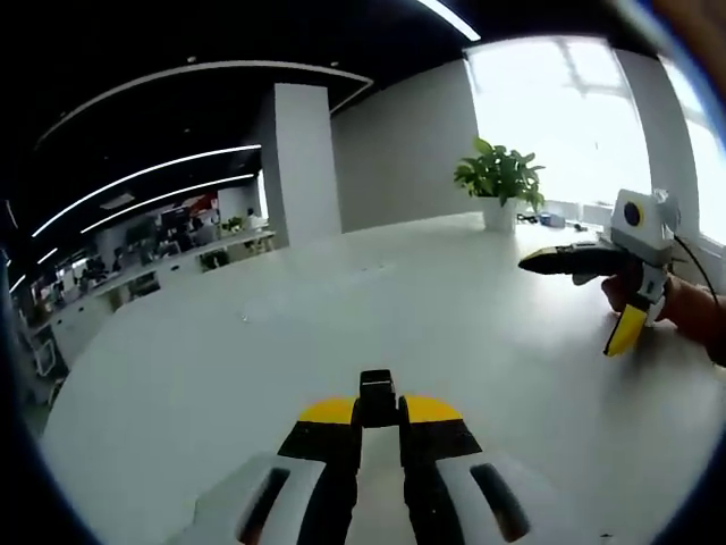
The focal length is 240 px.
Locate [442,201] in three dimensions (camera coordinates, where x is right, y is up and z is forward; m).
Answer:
(0.741, 0.911, 2.404)

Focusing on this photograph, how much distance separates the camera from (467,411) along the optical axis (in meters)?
0.135

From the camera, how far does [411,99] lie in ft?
7.084

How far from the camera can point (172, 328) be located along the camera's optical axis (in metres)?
0.287

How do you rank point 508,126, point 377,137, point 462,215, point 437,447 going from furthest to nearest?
point 377,137 → point 508,126 → point 462,215 → point 437,447

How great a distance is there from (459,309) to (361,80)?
3.238 metres

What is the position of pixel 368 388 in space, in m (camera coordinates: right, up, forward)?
(-0.003, -0.054, 0.119)

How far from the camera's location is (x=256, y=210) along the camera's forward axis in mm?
4952

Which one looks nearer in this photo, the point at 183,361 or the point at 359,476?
the point at 359,476

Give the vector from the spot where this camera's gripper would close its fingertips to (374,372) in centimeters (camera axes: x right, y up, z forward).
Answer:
(0.3, 0.1, 0.8)

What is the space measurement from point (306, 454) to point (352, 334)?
0.187 meters

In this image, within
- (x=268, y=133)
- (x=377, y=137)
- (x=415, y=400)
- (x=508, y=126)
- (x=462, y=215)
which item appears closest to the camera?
(x=415, y=400)

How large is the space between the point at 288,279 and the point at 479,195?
76.0 cm

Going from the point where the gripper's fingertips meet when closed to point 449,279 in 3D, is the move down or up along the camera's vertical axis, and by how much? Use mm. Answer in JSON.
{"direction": "up", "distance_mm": 61}

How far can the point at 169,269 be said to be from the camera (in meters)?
1.419

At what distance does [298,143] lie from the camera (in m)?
2.112

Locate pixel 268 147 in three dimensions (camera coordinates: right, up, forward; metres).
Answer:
(-1.154, 1.519, 2.122)

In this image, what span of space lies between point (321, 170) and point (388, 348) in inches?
101.70

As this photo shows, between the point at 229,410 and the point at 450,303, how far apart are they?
265 millimetres

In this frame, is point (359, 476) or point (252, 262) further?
point (252, 262)

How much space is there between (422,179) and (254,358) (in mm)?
2686

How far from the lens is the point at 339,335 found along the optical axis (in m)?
0.249

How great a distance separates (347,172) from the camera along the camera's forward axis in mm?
3281

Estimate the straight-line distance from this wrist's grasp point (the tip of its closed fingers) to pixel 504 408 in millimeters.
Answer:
96

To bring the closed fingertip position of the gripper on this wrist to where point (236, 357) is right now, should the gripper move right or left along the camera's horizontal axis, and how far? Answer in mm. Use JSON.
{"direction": "left", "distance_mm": 144}

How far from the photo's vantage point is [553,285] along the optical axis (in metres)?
0.299

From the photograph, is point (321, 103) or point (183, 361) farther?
point (321, 103)
